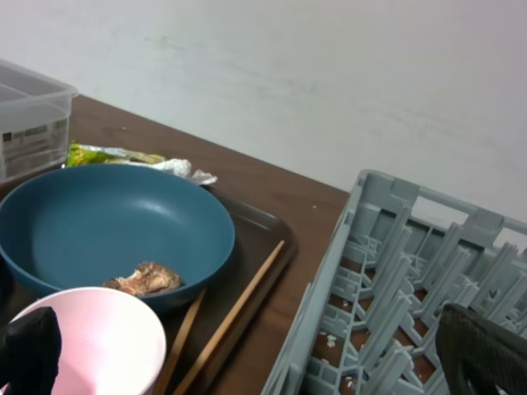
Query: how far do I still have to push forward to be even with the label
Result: 0.342 m.
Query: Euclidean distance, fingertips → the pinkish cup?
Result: 0.119 m.
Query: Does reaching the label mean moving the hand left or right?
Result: Left.
